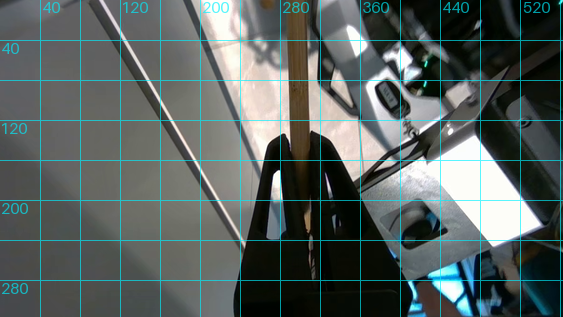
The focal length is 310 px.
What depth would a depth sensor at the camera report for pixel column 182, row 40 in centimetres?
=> 65.3
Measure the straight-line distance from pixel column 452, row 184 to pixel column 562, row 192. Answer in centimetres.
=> 10.4
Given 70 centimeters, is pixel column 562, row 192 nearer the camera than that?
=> Yes
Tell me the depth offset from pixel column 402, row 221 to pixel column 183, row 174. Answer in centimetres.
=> 14.9
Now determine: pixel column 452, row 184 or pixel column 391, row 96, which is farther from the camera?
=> pixel column 391, row 96
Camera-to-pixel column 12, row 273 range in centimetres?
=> 21.9
